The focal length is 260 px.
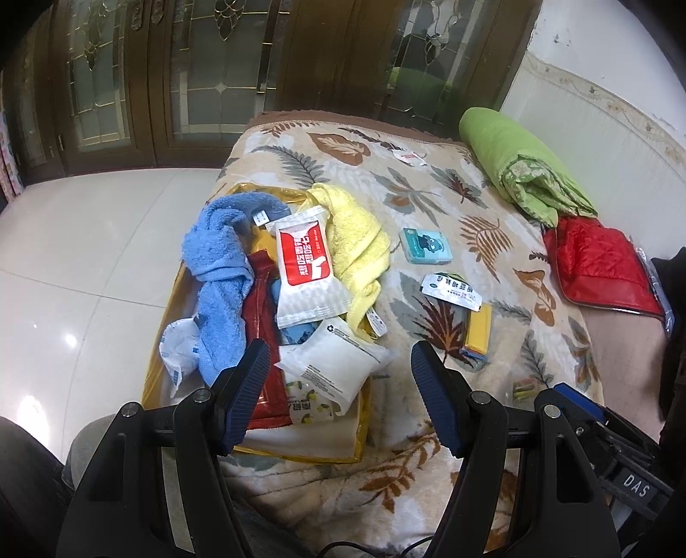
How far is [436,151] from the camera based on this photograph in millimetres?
642

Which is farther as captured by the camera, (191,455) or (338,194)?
(338,194)

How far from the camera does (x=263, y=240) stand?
0.28m

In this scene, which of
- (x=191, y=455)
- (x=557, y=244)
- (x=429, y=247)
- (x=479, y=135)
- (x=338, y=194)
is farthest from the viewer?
(x=479, y=135)

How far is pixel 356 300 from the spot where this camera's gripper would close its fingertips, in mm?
103

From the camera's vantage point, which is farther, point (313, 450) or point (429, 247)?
point (429, 247)

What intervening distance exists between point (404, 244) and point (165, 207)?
100.3 centimetres

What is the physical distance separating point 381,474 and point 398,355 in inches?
5.16

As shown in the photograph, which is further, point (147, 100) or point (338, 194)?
point (147, 100)

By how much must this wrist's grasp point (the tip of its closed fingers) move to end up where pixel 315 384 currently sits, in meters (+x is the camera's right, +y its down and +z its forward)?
(-0.019, 0.048, 0.070)

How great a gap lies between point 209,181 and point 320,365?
112.8 centimetres

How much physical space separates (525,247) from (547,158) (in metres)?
0.24

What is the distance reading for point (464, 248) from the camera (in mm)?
414

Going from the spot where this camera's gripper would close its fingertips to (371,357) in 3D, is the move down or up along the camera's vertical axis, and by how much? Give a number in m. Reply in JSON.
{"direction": "down", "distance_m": 0.030}

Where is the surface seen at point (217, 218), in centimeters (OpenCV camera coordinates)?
(-11.3, -5.8, 22.0)

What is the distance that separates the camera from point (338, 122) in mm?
610

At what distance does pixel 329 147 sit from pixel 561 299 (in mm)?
587

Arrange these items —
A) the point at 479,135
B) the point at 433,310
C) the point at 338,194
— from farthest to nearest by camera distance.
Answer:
the point at 479,135
the point at 433,310
the point at 338,194

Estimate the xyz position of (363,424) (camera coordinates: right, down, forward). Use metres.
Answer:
(0.019, 0.118, 0.196)

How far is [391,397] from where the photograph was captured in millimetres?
243

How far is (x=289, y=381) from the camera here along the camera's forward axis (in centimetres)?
20.6

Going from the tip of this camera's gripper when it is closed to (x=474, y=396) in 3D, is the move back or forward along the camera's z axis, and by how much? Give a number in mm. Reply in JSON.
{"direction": "back", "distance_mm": 58}

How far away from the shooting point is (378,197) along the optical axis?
419 millimetres

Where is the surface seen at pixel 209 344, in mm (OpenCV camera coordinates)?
(-108, 52, 196)

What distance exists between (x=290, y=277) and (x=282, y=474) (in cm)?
17.8

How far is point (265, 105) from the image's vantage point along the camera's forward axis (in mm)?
921

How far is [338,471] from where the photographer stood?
0.19m
